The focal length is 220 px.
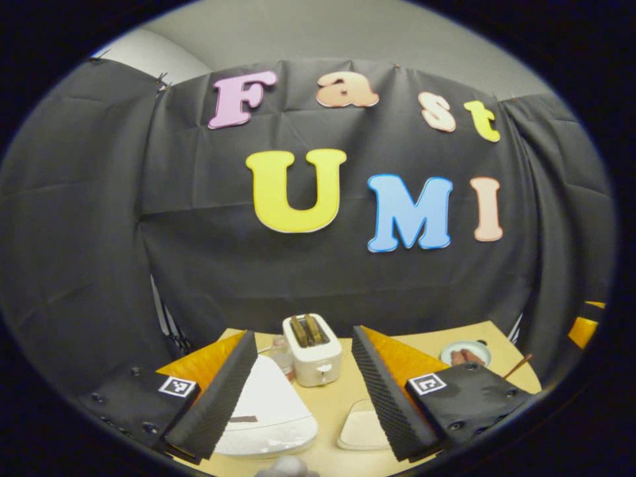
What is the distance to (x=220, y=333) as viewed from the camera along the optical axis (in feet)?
2.747

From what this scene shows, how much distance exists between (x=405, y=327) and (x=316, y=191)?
79.4 cm

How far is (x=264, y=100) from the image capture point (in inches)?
26.94

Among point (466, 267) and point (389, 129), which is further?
point (466, 267)

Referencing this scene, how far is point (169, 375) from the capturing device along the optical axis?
6.5cm

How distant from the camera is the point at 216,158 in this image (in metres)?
0.707

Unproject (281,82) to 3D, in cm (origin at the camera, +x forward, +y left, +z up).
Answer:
(67.3, 13.9, 77.4)

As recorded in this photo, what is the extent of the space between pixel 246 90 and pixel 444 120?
0.878 metres

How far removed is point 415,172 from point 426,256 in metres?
0.374

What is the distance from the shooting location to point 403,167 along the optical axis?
0.718 m

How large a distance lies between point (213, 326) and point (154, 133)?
1091 millimetres

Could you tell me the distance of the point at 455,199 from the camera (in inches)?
28.72

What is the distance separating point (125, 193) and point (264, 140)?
634mm

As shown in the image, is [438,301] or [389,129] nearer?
[389,129]

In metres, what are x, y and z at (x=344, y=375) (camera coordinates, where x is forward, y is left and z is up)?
(0.540, -0.095, -0.493)

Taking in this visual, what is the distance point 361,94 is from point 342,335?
1.187 meters

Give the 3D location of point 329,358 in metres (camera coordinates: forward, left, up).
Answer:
(0.468, -0.036, -0.350)

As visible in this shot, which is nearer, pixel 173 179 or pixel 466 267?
pixel 173 179

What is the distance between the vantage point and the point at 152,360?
590mm

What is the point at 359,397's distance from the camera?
43.2 centimetres

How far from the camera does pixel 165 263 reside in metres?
0.751
